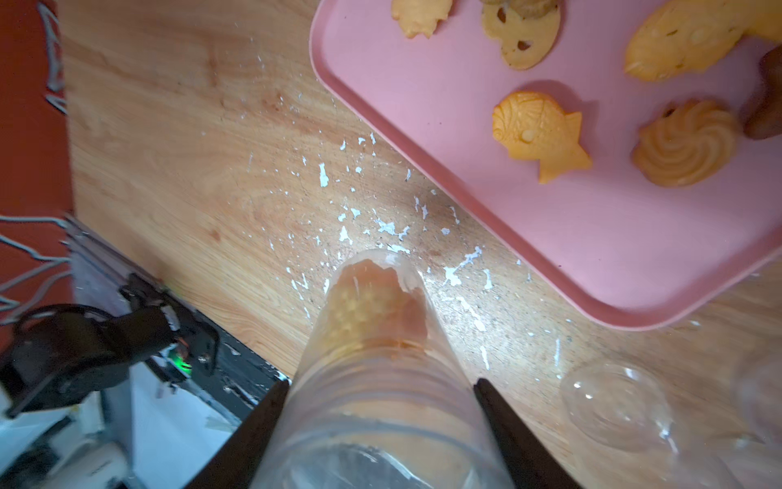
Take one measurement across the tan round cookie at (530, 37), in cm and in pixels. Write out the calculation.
True size ≈ 3.8 cm
Opposite edges: (489, 36), (555, 38)
Size in the image = √((555 − 489)² + (38 − 36)²) = 66 px
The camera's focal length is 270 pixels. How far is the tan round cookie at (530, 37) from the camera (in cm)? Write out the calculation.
Distance from the camera = focal length × true size ÷ size in the image = 270 × 3.8 ÷ 66 = 15.5 cm
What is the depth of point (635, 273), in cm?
17.0
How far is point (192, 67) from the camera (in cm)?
29.6
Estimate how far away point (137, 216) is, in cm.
39.5
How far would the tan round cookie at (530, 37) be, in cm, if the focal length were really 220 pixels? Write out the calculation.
Distance from the camera = focal length × true size ÷ size in the image = 220 × 3.8 ÷ 66 = 12.7 cm
